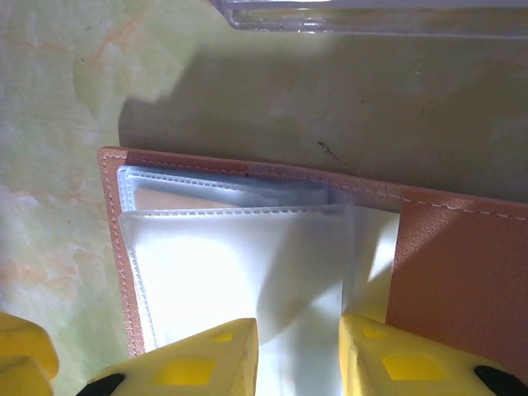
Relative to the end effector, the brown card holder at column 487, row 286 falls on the right.
